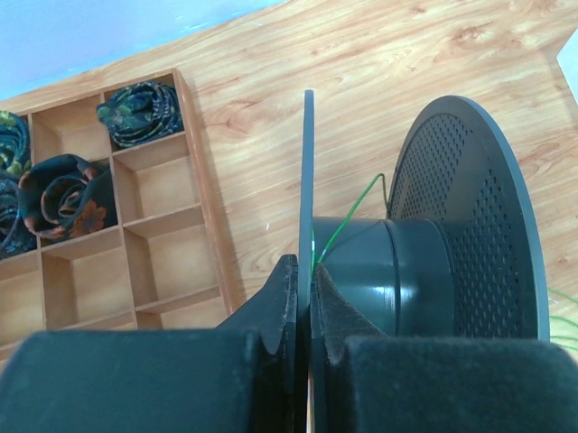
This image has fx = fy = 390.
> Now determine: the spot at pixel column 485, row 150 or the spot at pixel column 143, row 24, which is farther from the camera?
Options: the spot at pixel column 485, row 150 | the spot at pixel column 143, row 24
the spot at pixel column 143, row 24
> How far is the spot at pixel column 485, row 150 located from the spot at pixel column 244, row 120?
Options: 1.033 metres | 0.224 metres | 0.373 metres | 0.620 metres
0.373 metres
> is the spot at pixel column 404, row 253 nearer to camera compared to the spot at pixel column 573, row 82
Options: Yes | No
Yes
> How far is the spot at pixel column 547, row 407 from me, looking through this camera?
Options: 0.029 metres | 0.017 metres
0.029 metres
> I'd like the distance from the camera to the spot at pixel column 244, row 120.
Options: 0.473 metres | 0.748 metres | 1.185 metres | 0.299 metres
0.473 metres
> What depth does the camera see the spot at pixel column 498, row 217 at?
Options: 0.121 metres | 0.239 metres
0.121 metres
